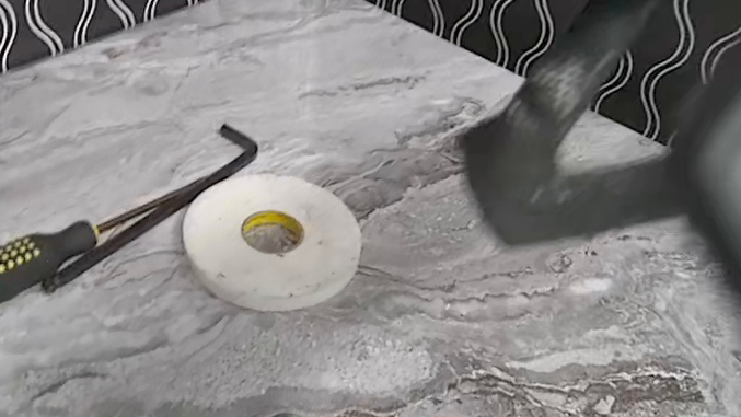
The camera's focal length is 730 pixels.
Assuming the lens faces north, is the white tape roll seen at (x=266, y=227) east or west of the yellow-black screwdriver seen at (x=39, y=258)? East
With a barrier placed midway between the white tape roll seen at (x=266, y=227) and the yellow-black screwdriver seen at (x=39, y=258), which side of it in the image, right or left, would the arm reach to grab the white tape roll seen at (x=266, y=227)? Right
